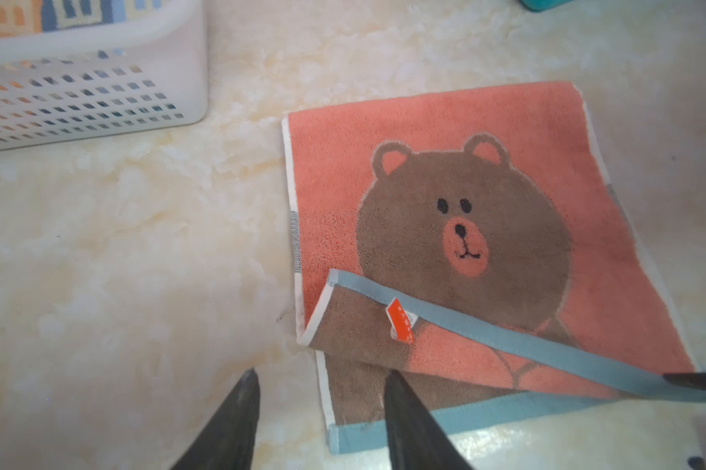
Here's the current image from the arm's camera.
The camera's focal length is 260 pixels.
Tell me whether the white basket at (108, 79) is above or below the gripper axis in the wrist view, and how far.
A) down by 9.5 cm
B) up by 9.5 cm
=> B
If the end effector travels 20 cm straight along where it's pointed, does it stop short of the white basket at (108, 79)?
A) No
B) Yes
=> A
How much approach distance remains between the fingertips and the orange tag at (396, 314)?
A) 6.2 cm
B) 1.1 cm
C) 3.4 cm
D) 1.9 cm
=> A
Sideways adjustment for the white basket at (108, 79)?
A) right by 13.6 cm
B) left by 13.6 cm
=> B
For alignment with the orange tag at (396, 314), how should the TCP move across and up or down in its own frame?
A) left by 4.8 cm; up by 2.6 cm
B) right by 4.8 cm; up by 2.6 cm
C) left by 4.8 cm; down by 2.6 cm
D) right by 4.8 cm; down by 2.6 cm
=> D
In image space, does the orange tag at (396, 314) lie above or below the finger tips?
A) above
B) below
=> A
